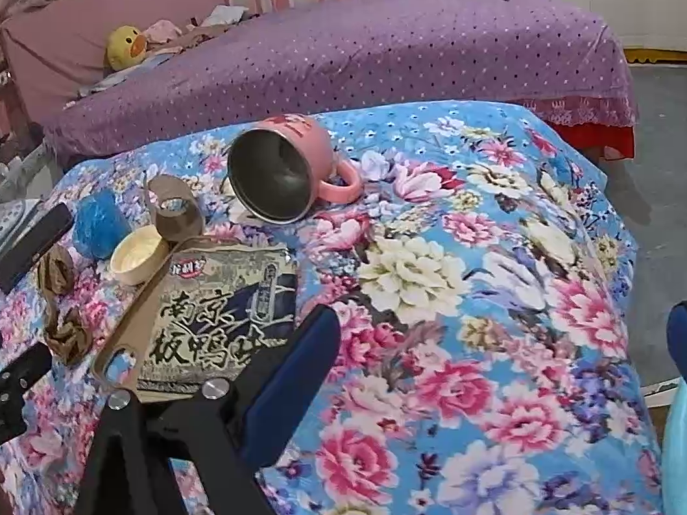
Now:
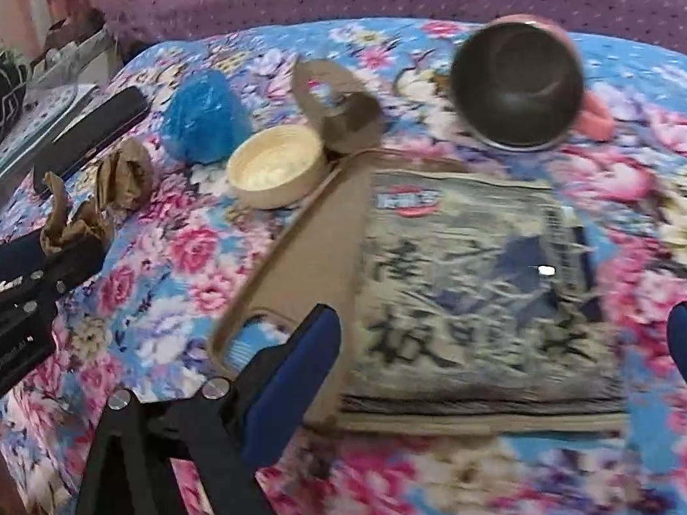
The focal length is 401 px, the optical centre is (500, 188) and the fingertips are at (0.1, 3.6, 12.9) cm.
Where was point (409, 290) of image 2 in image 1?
[176, 320]
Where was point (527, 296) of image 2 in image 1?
[238, 323]
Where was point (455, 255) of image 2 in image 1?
[206, 299]
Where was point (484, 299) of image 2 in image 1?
[214, 325]
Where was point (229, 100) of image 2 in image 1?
[112, 212]
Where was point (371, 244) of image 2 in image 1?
[164, 296]
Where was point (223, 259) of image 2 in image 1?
[109, 318]
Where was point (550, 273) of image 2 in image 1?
[255, 307]
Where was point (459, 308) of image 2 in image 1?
[199, 330]
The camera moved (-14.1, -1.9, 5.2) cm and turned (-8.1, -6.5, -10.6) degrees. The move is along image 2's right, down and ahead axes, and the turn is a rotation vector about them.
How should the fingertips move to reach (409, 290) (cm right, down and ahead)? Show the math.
In image 1: (176, 320)
Lens distortion: too large to triangulate
Estimated depth ≈ 13.6 cm
Right of the camera ≈ -3.2 cm
Down from the camera ≈ 3.6 cm
Offset = (right, down, depth) − fingertips = (-3.2, 3.6, 13.6) − (0.1, 3.6, 12.9) = (-3.3, 0.0, 0.7) cm
If I closed now, would that point be between the fingertips? maybe
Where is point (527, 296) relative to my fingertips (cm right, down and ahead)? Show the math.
In image 1: (238, 323)
Lens distortion: too large to triangulate
Estimated depth ≈ 14.4 cm
Right of the camera = (x − centre x) × depth ÷ focal length = (527 − 500) × 14.4 ÷ 401 = 1.0 cm
Down from the camera = (y − centre y) × depth ÷ focal length = (296 − 188) × 14.4 ÷ 401 = 3.9 cm
Offset = (right, down, depth) − fingertips = (1.0, 3.9, 14.4) − (0.1, 3.6, 12.9) = (0.9, 0.3, 1.5) cm
If I closed now, would that point be between the fingertips? maybe
